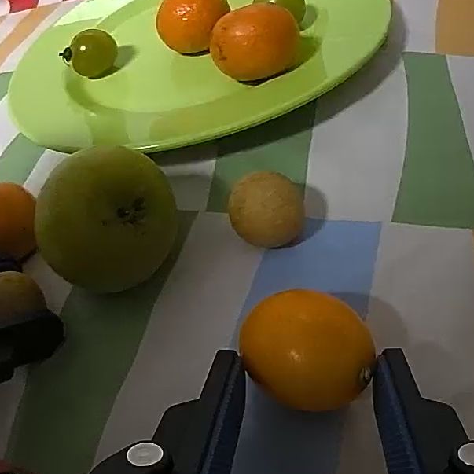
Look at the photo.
If a caption for this image read 'the large green fruit at (104,218) is on the right, the orange at (306,349) is on the left', would the caption contain an error?
yes
Poking the tan fruit at (267,209) so it drifts away from the small brown-green fruit at (9,294): left or right side, as the camera sees it?
left
Imagine looking back at the camera from the far side of the scene. Would the small brown-green fruit at (9,294) be on your right or left compared to the tan fruit at (267,209)?
right
Sorting the large green fruit at (104,218) and the orange at (306,349) by pixel x in ascending order, which comes first, the orange at (306,349) or the large green fruit at (104,218)?
the large green fruit
Does a band rising from the image's bottom edge touch the orange at (306,349) before it touches the large green fruit at (104,218)?
yes
